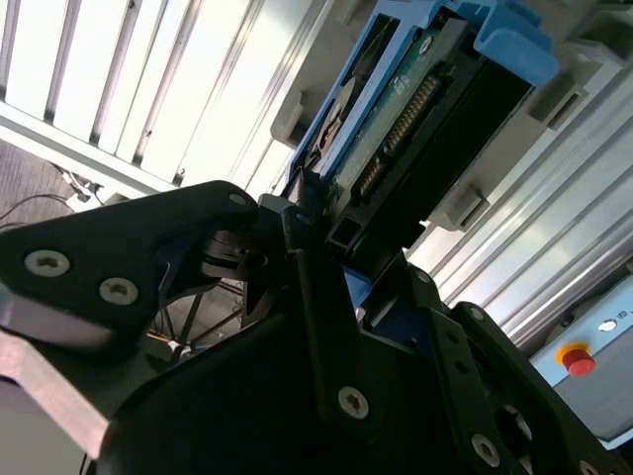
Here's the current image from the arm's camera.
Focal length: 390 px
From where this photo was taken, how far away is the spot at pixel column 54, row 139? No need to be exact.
Roughly 35 centimeters from the viewpoint.
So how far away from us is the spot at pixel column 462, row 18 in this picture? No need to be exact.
Roughly 10 centimeters from the viewpoint.
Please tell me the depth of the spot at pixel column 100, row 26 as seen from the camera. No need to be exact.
The depth is 31 centimeters.
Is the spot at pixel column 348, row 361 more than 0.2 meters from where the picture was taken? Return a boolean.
False
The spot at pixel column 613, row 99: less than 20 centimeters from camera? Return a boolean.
False
